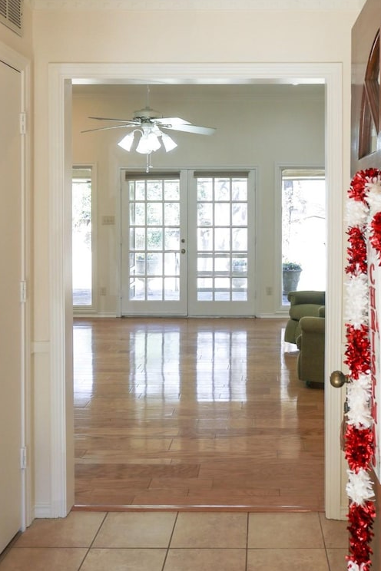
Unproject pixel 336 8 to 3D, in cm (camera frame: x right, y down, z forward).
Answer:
(72, -137, 321)

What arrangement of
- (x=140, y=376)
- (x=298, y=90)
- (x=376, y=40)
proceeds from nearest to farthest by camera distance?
(x=376, y=40), (x=140, y=376), (x=298, y=90)

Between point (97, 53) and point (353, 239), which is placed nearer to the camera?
point (353, 239)

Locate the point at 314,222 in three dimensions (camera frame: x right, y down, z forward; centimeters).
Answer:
(192, -98, 1019)

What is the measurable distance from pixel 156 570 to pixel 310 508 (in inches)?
38.6

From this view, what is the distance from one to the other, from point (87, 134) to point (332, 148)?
23.0ft

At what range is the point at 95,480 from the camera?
12.9 ft

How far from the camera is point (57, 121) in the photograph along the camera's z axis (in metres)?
3.31

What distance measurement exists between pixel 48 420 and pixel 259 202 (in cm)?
683

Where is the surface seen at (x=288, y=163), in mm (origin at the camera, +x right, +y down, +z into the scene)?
(1453, -1818, 9711)

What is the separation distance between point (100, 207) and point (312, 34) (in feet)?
22.7

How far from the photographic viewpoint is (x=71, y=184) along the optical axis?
3.53m

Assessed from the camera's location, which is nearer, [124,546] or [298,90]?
[124,546]

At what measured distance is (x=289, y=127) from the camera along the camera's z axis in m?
9.65

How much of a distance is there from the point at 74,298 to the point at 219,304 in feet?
7.60

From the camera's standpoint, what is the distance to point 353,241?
5.97ft

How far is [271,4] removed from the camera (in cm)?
322

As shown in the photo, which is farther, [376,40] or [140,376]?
[140,376]

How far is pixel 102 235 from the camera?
9883 mm

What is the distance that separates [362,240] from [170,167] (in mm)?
8108

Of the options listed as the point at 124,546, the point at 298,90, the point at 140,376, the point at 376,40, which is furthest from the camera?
the point at 298,90

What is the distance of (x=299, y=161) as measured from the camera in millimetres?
9733

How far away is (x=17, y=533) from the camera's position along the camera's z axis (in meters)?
3.22
